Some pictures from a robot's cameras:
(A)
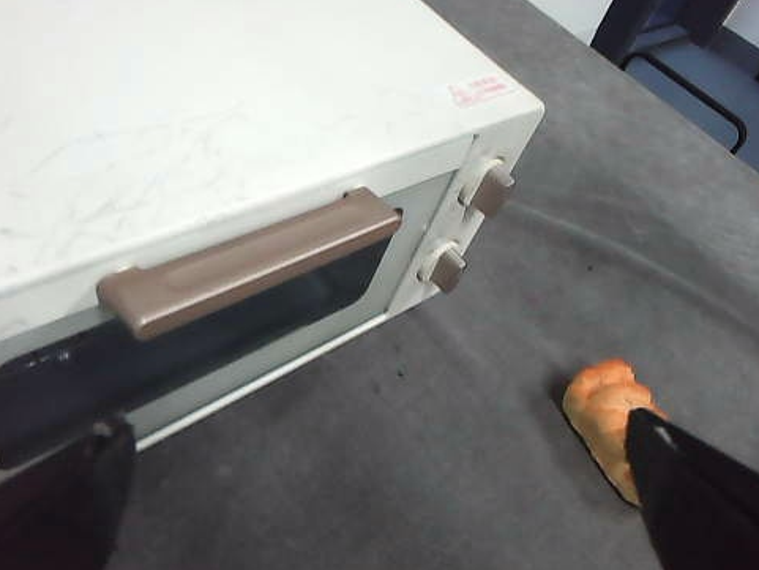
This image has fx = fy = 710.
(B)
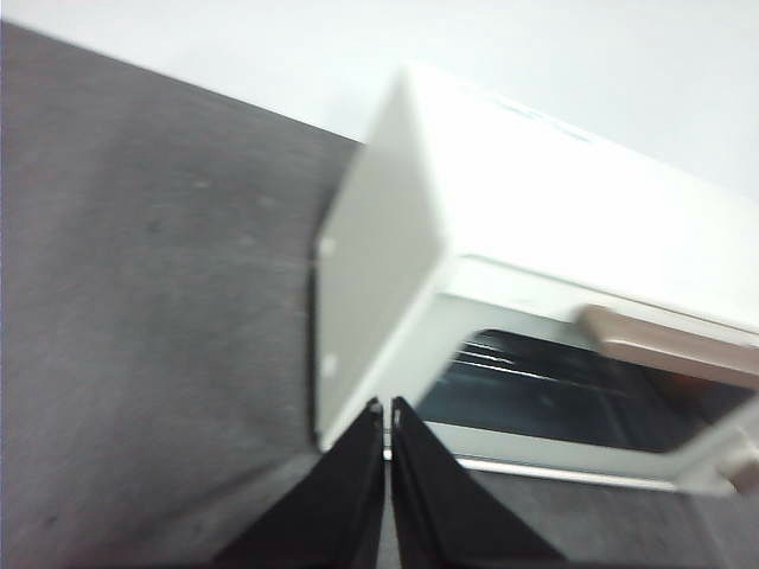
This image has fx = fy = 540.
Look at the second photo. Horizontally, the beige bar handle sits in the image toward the right.
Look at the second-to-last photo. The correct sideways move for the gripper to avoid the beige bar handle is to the right.
